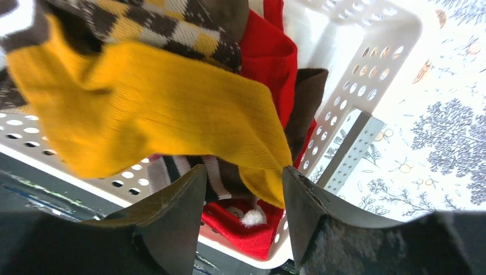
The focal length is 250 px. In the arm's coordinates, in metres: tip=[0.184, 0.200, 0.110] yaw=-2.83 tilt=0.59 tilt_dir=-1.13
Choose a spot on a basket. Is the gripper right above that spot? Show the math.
Basket: at (365, 38)
Spot straight below the gripper: (244, 169)
Offset right in the picture ≈ 0.095 m
Offset up in the picture ≈ 0.082 m
Picture right, in the arm's axes = (cos(yaw), sin(yaw)) = (cos(-2.83), sin(-2.83)) = (-0.952, -0.307)
Picture up, in the arm's axes = (-sin(yaw), cos(yaw)) = (0.307, -0.952)
Move = offset right · picture right + offset up · picture up = 0.095 · (-0.952, -0.307) + 0.082 · (0.307, -0.952) = (-0.065, -0.107) m
Goal = tip + move = (0.184, 0.200) + (-0.065, -0.107) = (0.119, 0.093) m
Distance to move = √((-0.065)² + (-0.107)²) = 0.125 m
Lined up (within 0.02 m)? 0.125 ≥ 0.02, so no
